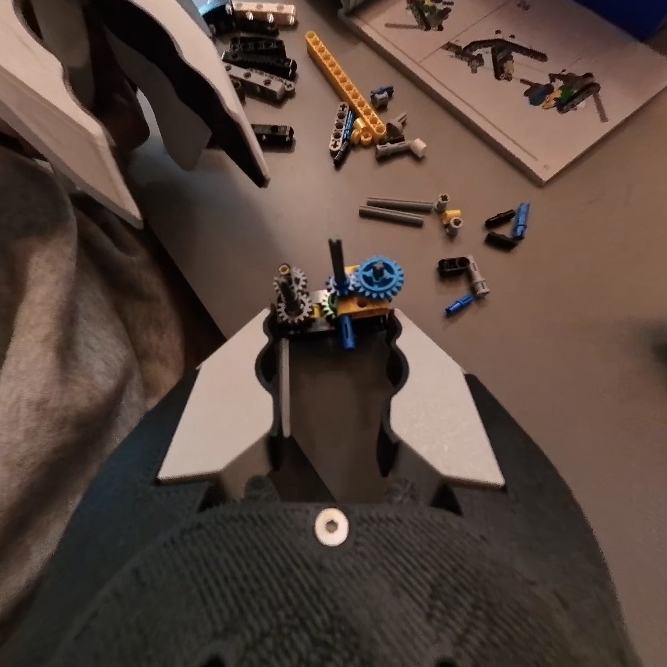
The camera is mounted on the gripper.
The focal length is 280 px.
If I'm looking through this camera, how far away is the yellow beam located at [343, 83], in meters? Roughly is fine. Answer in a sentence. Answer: The yellow beam located at [343, 83] lies at roughly 0.19 m from the camera.
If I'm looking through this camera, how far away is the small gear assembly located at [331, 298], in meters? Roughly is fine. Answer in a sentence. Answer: The small gear assembly located at [331, 298] lies at roughly 0.14 m from the camera.
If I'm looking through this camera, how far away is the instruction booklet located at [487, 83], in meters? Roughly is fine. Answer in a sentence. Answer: The instruction booklet located at [487, 83] lies at roughly 0.19 m from the camera.
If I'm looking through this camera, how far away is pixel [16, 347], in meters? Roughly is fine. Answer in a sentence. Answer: Pixel [16, 347] lies at roughly 0.10 m from the camera.
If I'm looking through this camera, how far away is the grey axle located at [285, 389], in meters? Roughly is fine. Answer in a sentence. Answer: The grey axle located at [285, 389] lies at roughly 0.13 m from the camera.
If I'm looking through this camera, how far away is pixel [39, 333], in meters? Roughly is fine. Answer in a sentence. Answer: Pixel [39, 333] lies at roughly 0.11 m from the camera.
